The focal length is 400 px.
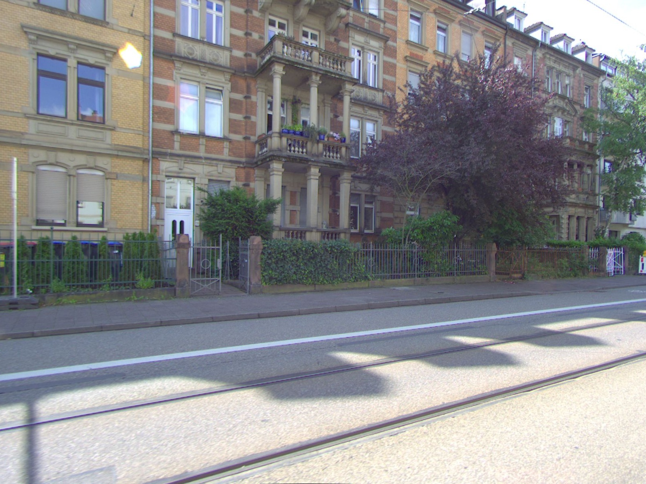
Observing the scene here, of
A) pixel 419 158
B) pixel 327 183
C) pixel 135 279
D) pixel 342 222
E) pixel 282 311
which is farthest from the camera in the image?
pixel 327 183

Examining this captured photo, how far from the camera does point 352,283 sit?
13016 mm

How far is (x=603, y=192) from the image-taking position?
2854 centimetres

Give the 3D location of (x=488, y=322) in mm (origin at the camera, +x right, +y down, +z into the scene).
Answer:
(3209, 1513, 7835)

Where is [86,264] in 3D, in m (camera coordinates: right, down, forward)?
(-6.14, 0.55, 10.11)

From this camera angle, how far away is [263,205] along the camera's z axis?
1392 centimetres

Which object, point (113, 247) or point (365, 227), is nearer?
point (113, 247)

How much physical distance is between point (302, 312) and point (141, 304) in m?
3.54

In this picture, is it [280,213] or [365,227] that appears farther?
[365,227]

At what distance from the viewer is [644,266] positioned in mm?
23357

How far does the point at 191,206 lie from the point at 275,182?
362cm

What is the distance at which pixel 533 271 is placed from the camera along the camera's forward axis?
18714 millimetres

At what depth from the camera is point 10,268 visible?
26.2 feet

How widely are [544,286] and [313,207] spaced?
9.38 meters

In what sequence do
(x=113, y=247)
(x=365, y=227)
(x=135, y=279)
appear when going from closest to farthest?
(x=135, y=279) → (x=113, y=247) → (x=365, y=227)

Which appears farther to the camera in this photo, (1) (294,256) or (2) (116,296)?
(1) (294,256)

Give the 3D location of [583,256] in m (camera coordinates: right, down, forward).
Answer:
(13.15, 0.69, 20.52)

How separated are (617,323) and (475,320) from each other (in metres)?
2.85

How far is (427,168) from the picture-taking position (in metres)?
13.8

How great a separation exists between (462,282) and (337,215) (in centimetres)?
608

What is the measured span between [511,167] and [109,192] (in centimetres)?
1538

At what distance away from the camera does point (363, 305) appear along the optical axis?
32.9 feet

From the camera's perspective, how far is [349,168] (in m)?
17.7
